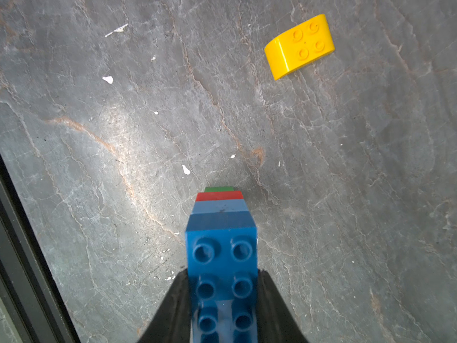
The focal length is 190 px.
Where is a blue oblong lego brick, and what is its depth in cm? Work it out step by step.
Pixel: (219, 206)
Opposite edges: (193, 207), (246, 204)
Apparent size = sqrt((246 - 193)^2 + (207 - 204)^2) = 53 px
True size: about 3.0 cm
Depth = focal length * true size / apparent size = 190 * 3.0 / 53 = 10.8 cm
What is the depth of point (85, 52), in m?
0.193
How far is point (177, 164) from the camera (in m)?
0.214
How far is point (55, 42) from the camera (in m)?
0.191
